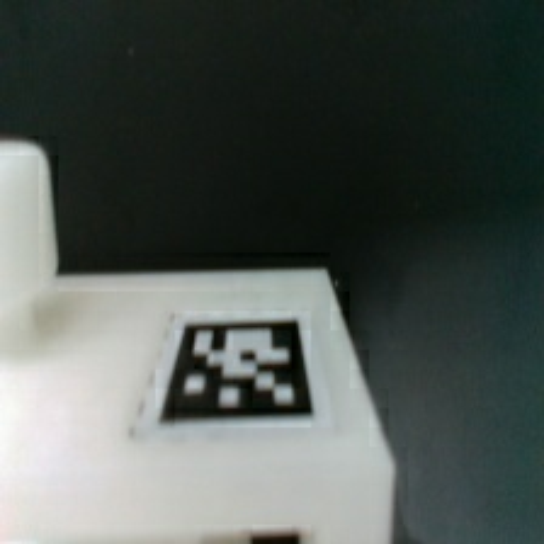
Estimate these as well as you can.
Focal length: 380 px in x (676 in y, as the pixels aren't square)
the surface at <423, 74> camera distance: 0.088 metres.
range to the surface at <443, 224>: 0.094 metres.
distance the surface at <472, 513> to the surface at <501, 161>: 0.055 metres.
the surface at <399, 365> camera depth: 0.099 metres.
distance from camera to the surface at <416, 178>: 0.092 metres.
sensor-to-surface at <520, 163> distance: 0.093 metres.
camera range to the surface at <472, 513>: 0.107 metres.
